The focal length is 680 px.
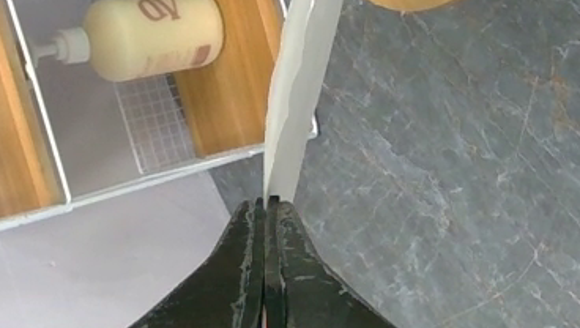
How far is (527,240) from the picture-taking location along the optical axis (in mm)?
487

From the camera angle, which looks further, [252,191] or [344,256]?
[252,191]

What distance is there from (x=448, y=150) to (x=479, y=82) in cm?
6.1

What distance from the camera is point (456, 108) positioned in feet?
1.650

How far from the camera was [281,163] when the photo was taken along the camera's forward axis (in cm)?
14.1

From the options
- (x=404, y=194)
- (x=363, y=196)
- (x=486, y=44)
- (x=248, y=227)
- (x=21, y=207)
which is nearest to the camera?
(x=248, y=227)

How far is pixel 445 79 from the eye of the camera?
502mm

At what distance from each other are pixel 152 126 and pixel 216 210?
0.117 metres

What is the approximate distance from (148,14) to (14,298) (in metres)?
0.284

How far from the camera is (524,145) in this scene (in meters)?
0.470

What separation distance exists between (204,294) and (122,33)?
0.528 meters

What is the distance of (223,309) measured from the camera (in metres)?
0.087

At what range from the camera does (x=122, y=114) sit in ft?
2.350

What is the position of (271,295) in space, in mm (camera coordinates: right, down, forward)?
(-3, 18, 95)

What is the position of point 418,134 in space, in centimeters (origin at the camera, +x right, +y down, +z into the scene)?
(10.0, -2.3, 53.4)

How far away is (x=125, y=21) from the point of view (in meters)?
0.589

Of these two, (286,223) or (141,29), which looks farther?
(141,29)

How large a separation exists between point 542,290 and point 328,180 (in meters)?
0.211

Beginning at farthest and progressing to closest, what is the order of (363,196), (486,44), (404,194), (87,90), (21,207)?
(87,90) → (363,196) → (404,194) → (21,207) → (486,44)

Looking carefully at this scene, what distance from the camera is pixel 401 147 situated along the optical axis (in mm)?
550

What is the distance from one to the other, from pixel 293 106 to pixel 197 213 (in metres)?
0.619

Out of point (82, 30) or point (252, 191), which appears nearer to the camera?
point (82, 30)

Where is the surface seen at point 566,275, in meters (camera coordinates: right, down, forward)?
(0.189, 0.076, 0.472)
